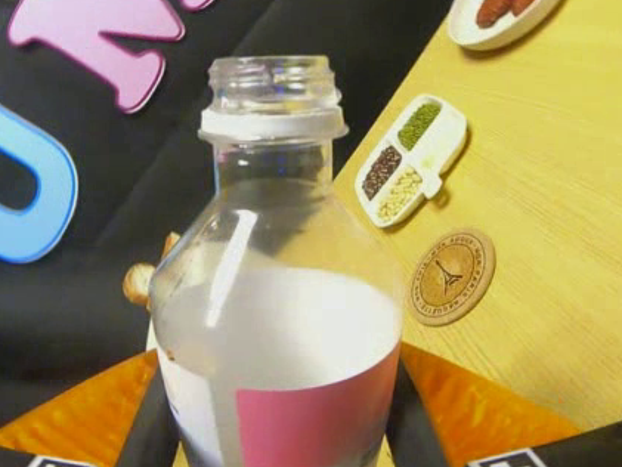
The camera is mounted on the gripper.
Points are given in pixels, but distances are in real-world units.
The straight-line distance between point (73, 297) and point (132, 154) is 0.325 m.
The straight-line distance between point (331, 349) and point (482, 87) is 0.512 m.
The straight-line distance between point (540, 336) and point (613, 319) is 0.055 m.
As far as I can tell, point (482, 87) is 0.521 m from the camera.
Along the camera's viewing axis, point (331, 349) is 0.103 m out.
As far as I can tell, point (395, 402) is 0.127 m from the camera.
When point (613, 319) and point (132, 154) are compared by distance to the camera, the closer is point (613, 319).
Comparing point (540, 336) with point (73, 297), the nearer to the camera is point (540, 336).
